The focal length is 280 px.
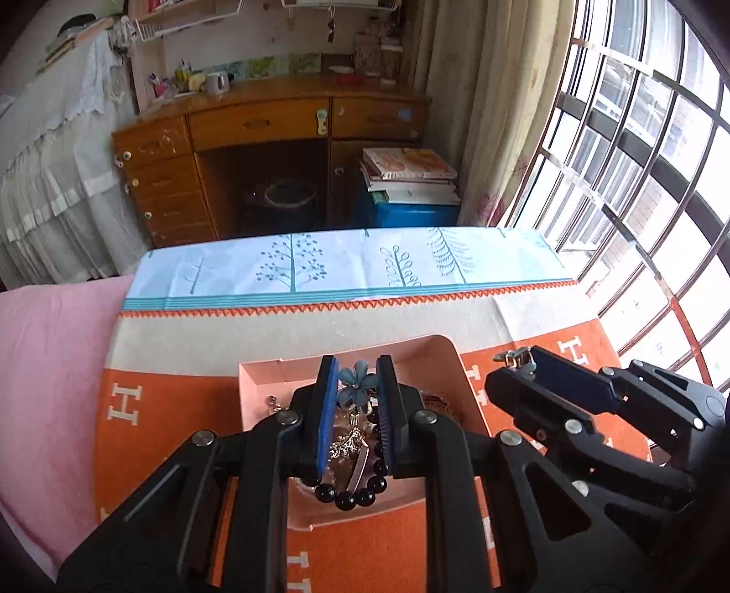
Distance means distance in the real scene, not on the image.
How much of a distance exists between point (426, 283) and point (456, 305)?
0.154 feet

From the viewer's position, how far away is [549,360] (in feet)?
0.352

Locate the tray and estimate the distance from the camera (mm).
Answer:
(255, 378), 223 mm

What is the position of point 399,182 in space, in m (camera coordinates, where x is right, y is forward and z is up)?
(0.116, 0.743, 0.291)

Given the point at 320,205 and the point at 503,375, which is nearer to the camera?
the point at 503,375

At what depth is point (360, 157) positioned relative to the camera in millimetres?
933

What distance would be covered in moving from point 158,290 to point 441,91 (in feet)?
3.281

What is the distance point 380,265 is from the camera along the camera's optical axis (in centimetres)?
34.6

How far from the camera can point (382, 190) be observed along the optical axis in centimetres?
77.2

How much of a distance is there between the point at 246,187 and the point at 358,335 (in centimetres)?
120.3

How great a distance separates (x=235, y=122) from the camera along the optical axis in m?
0.759

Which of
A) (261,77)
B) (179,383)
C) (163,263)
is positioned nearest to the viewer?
(179,383)

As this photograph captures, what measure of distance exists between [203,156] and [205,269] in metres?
0.808

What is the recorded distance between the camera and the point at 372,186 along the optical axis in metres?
0.759

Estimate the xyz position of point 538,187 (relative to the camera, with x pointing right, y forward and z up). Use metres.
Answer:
(0.591, 0.743, 0.325)

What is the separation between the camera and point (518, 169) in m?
0.530

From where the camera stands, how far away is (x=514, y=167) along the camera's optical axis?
1.765 ft

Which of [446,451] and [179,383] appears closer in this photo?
[446,451]

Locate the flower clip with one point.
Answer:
(358,385)
